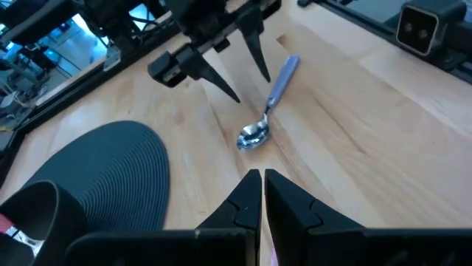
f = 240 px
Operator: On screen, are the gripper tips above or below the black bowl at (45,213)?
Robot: above
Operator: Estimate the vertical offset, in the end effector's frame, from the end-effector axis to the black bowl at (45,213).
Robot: 13.8 centimetres down
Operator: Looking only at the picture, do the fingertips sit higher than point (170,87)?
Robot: no
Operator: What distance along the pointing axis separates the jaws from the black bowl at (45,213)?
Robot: 14.9 centimetres
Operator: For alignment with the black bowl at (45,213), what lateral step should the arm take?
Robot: 25.4 centimetres left
